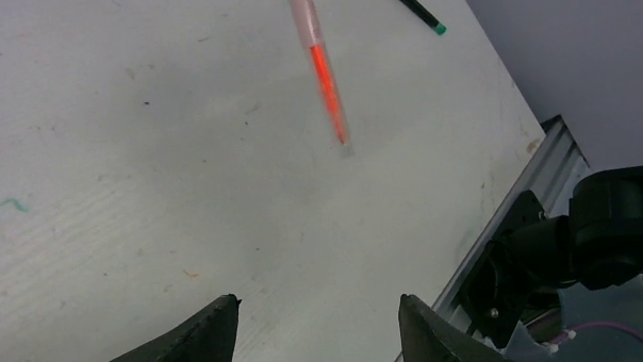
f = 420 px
1. Can you confirm the green-tipped pen at (410, 1) lies to the right of the end effector? True or false?
true
2. Measured only along the gripper's pointing direction, how far away from the fingertips is the green-tipped pen at (410, 1)?
41.0 centimeters
